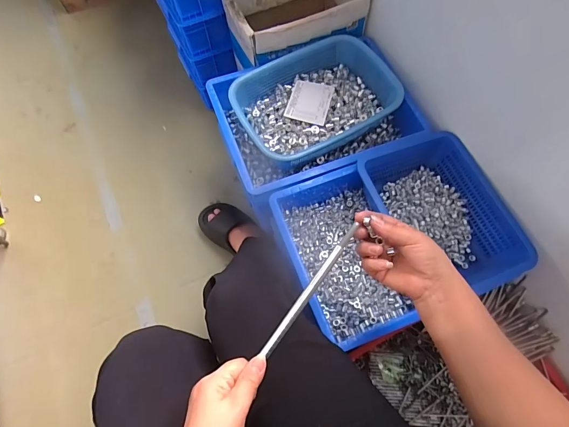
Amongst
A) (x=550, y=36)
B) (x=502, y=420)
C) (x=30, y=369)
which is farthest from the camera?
(x=30, y=369)

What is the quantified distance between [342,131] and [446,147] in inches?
8.74

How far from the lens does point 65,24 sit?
1260 millimetres

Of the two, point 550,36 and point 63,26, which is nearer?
point 550,36

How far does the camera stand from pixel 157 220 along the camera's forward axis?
956 millimetres

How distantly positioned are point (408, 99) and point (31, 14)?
1546mm

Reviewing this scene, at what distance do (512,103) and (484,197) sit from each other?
0.577 ft

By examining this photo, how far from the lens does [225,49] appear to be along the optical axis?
937mm

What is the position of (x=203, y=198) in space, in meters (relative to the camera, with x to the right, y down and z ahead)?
(-0.234, -0.045, 0.989)

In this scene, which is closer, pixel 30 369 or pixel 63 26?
pixel 30 369

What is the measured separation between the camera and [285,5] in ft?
2.908

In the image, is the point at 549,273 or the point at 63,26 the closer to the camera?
the point at 549,273

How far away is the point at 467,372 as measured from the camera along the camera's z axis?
0.353m

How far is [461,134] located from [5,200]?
1228 millimetres

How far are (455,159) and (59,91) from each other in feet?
3.915

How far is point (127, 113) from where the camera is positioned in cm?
109.7

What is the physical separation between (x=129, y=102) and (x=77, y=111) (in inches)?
6.33

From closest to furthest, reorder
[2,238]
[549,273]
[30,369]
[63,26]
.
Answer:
[549,273] → [30,369] → [2,238] → [63,26]

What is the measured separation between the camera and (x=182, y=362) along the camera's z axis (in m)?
0.446

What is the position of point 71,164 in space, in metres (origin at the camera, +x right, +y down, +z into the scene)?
(-0.626, -0.146, 1.017)

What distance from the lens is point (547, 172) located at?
1.843 ft

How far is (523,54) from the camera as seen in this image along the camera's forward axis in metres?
0.538

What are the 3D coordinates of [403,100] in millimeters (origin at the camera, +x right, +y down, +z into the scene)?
(262, -247, 724)
